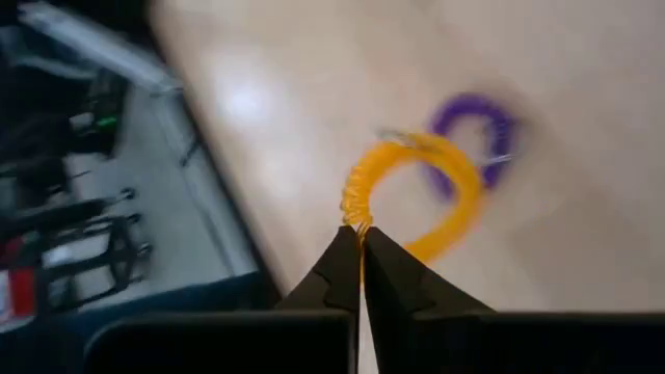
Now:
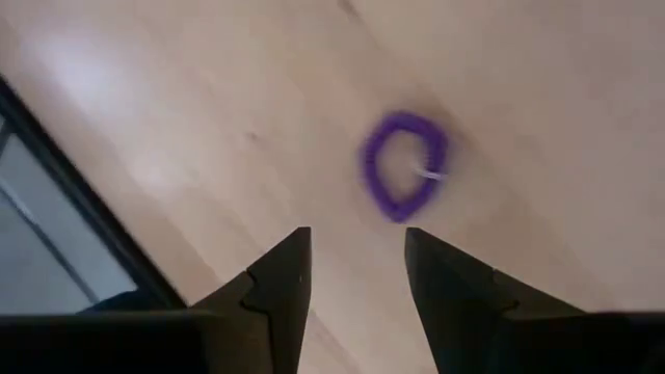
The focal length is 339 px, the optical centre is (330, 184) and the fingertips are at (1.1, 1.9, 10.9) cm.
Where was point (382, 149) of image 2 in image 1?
[449, 131]
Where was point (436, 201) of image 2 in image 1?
[502, 186]
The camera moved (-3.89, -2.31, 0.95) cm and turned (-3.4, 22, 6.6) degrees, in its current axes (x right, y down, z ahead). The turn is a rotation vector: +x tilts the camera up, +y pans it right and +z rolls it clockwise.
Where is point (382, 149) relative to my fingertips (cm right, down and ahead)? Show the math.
In image 1: (449, 131)
Lens distortion: small
Corrected for the turn = (449, 131) rotated by (3.4, -22, -6.6) degrees = (307, 108)
Disparity in x = 307 − 382 = -75 px
Pixels from centre = 307 − 330 = -23 px
Depth = (focal length × move right − pixels from centre × move ahead) ÷ disparity = (339 × (-3.89) − (-23) × 0.95) ÷ (-75) = (-1318.71 − (-21.85)) ÷ (-75) = -1296.86 ÷ (-75) = 17.3 cm
Right of the camera = (x − centre x) × depth ÷ focal length = (382 − 330) × 17.3 ÷ 339 = 2.7 cm
Down from the camera = (y − centre y) × depth ÷ focal length = (149 − 184) × 17.3 ÷ 339 = -1.8 cm
Offset = (right, down, depth) − fingertips = (2.7, -1.8, 17.3) − (1.1, 1.9, 10.9) = (1.6, -3.7, 6.4) cm
Would closing now pinch that exact spot? no
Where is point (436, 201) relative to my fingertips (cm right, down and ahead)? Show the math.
In image 1: (502, 186)
Lens distortion: small
Corrected for the turn = (502, 186) rotated by (3.4, -22, -6.6) degrees = (358, 156)
Disparity in x = 358 − 436 = -78 px
Pixels from centre = 358 − 330 = 28 px
Depth = (focal length × move right − pixels from centre × move ahead) ÷ disparity = (339 × (-3.89) − 28 × 0.95) ÷ (-78) = (-1318.71 − 26.6) ÷ (-78) = -1345.31 ÷ (-78) = 17.2 cm
Right of the camera = (x − centre x) × depth ÷ focal length = (436 − 330) × 17.2 ÷ 339 = 5.4 cm
Down from the camera = (y − centre y) × depth ÷ focal length = (201 − 184) × 17.2 ÷ 339 = 0.9 cm
Offset = (right, down, depth) − fingertips = (5.4, 0.9, 17.2) − (1.1, 1.9, 10.9) = (4.3, -1.0, 6.3) cm
Would closing now pinch that exact spot? no
